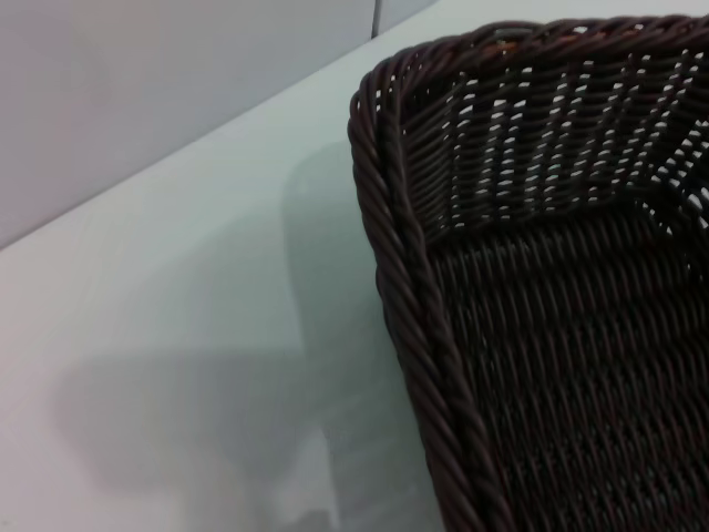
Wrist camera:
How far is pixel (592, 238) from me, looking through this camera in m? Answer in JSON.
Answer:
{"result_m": 0.384}
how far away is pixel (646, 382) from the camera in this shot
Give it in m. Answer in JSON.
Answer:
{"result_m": 0.350}
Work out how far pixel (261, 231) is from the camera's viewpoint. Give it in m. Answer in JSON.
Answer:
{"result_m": 0.375}
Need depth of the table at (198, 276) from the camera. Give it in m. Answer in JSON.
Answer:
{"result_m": 0.361}
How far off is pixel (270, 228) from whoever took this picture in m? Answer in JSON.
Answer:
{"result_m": 0.376}
